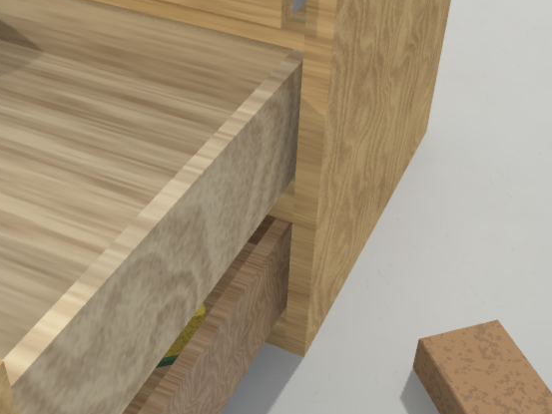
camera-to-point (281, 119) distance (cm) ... 35.5
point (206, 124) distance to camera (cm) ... 42.8
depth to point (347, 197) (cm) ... 43.2
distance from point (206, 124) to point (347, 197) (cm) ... 8.7
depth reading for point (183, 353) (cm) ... 34.4
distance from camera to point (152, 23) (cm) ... 43.7
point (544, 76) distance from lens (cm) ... 71.1
